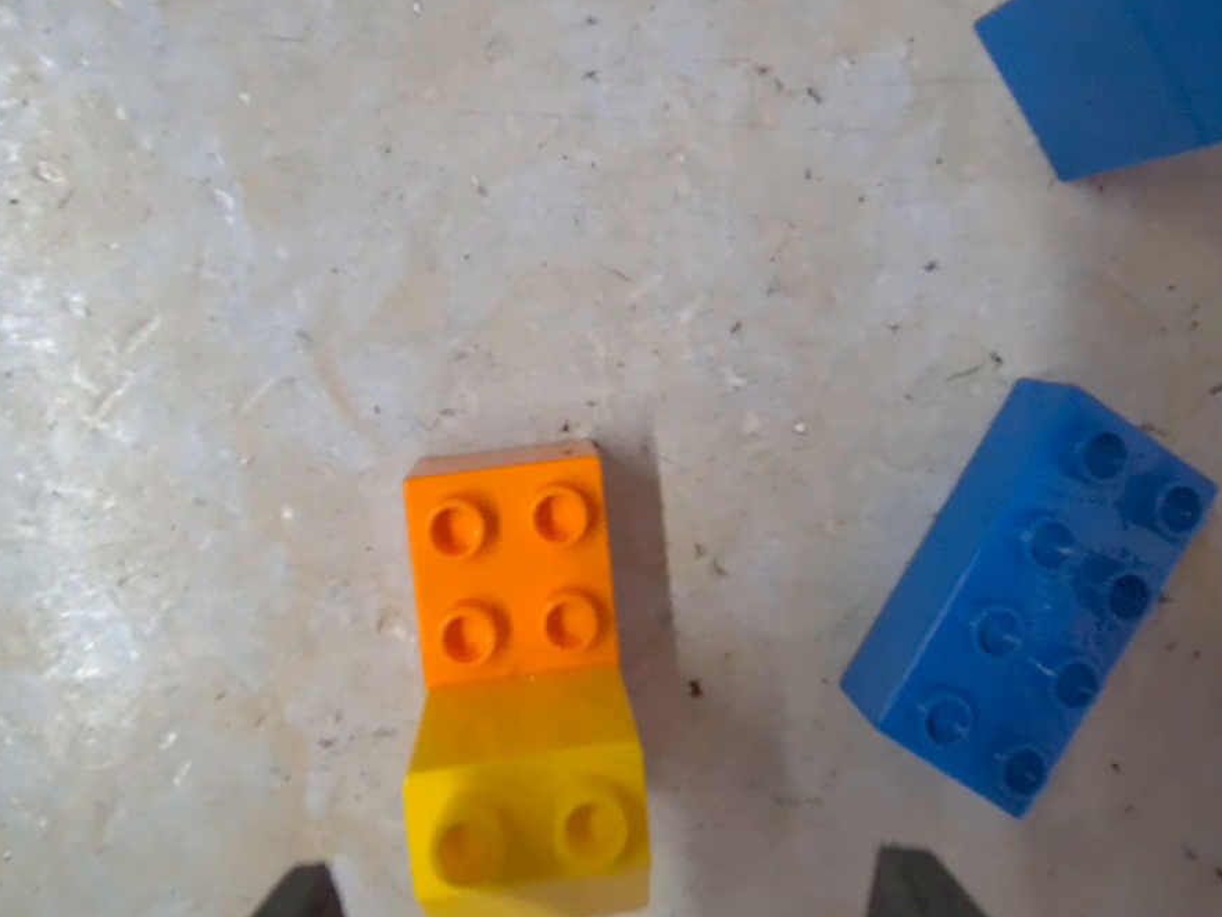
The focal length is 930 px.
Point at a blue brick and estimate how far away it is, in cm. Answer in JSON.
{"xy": [1068, 520], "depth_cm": 16.0}
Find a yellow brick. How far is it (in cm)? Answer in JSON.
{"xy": [531, 770], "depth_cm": 12.8}
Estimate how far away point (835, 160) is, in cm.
17.1
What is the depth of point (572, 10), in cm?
16.5
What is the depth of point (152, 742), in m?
0.169
